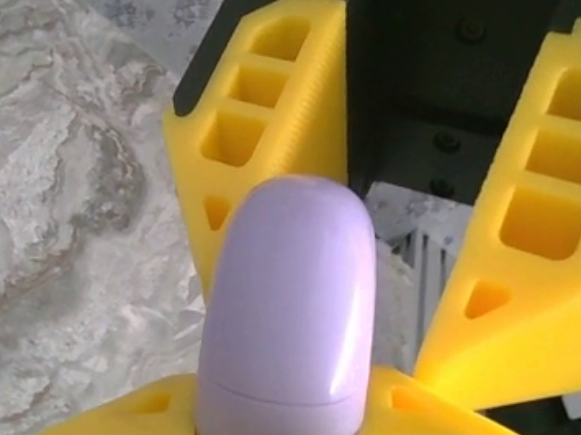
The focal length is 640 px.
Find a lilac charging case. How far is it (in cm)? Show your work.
Location: (288, 332)
Edges: (202, 351), (369, 373)
Span in the image = √((369 − 202)² + (373 − 351)²) = 168 px
Real span ≈ 1.9 cm
Depth = focal length × real span ÷ span in the image = 640 × 1.9 ÷ 168 = 7.2 cm
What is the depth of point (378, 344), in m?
0.591
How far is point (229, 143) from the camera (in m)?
0.121
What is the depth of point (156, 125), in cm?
58.8
